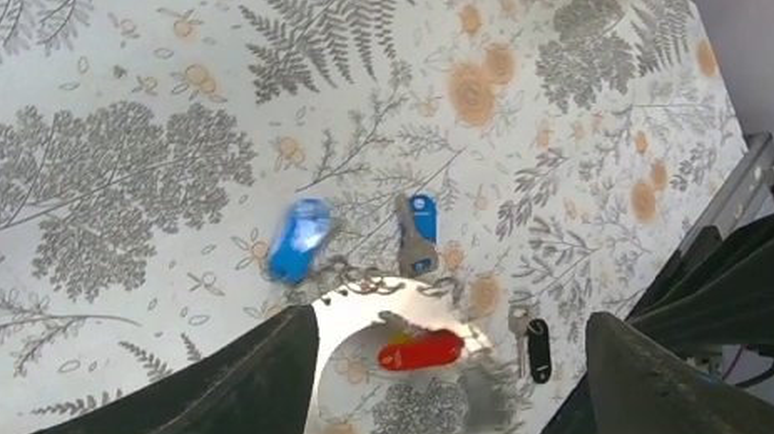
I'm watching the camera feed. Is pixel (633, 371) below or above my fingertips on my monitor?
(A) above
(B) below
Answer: B
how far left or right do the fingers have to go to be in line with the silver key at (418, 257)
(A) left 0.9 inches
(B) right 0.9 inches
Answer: A
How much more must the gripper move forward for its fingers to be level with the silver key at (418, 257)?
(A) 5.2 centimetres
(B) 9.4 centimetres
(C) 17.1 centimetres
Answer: C
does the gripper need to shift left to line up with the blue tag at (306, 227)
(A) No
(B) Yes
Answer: B
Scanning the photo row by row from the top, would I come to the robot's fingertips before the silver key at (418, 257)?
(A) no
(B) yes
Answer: A
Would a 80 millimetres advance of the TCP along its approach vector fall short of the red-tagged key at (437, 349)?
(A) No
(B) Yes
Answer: B
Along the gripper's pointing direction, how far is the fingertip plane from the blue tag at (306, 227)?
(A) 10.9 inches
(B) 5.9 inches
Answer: B
